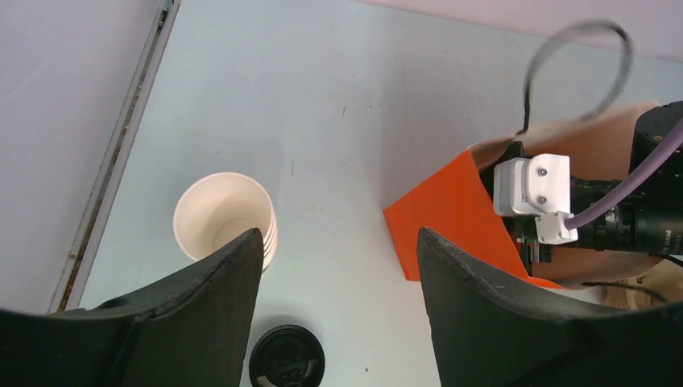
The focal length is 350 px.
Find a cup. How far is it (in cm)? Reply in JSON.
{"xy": [224, 205], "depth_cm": 37.2}
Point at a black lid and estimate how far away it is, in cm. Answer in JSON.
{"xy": [287, 356], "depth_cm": 43.5}
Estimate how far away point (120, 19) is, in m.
0.549
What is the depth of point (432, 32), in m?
0.699
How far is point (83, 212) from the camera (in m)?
0.512
